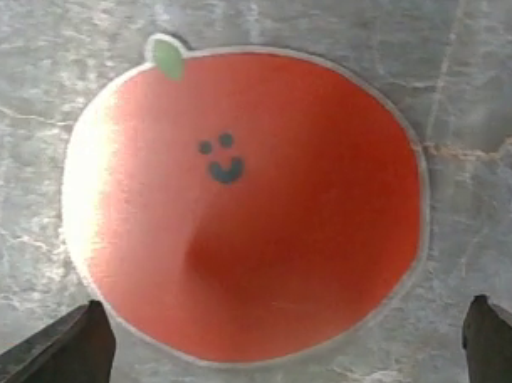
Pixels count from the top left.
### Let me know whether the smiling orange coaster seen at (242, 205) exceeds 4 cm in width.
yes

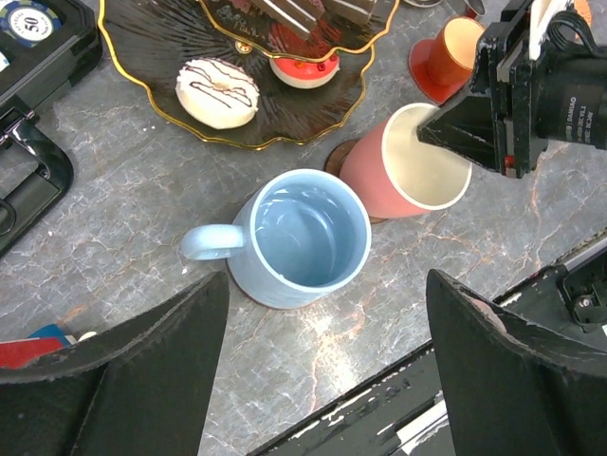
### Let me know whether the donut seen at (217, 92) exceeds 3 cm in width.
yes

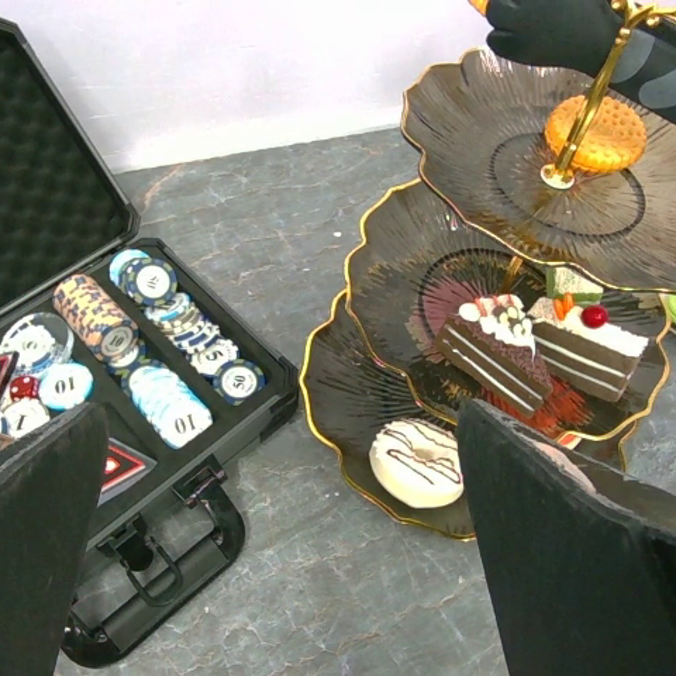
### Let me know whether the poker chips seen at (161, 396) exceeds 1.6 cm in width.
yes

